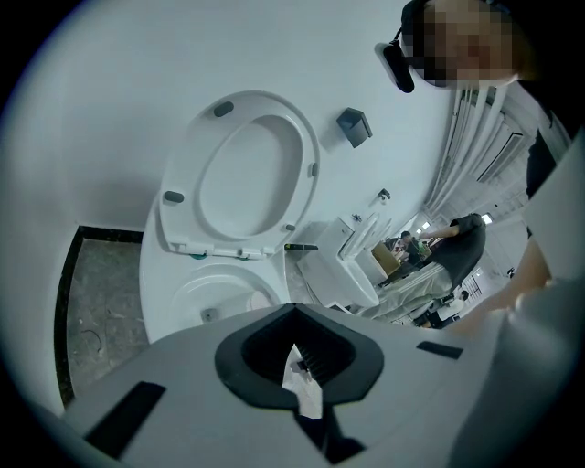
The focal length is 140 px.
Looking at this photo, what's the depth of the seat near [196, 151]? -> 0.20 meters
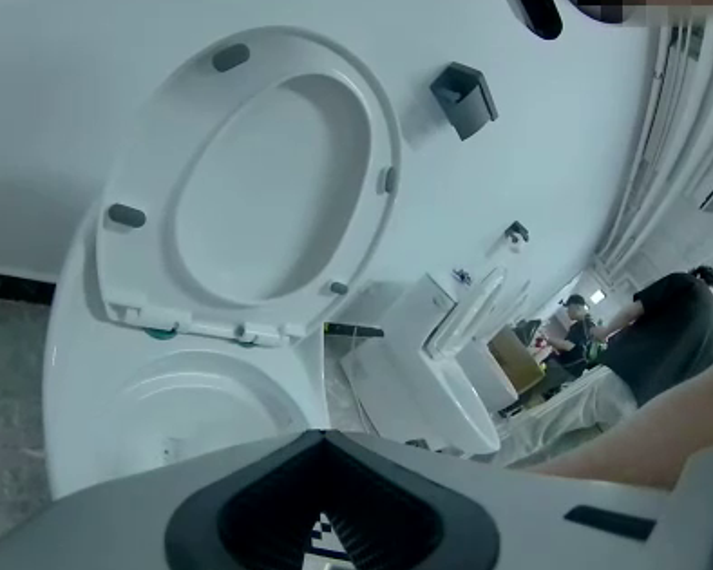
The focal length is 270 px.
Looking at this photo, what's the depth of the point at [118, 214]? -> 0.21 meters
